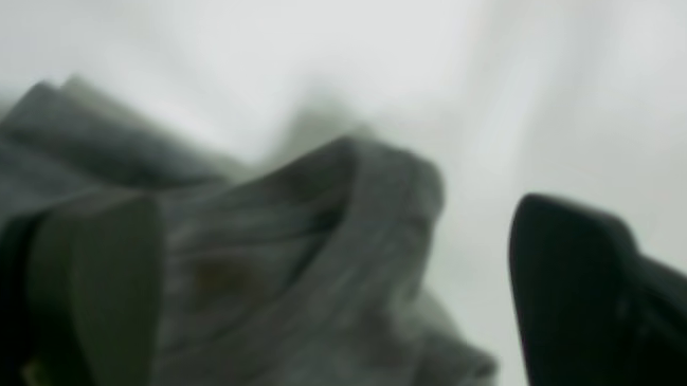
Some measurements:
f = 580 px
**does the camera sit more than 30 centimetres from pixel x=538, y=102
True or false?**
False

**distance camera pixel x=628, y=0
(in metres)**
0.227 metres

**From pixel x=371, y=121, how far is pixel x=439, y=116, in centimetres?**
2.6 centimetres

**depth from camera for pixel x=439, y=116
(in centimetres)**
22.4 centimetres

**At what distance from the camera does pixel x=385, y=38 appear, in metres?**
0.237 metres

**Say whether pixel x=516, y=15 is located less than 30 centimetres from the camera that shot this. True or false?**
True

